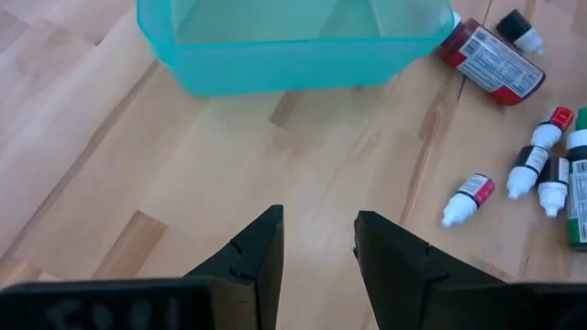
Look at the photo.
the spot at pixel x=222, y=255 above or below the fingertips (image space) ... below
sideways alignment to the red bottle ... 130 mm to the right
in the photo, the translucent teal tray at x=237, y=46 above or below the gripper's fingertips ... above
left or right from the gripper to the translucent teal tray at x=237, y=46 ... left
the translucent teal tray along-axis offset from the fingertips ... 79 mm
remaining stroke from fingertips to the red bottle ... 157 mm
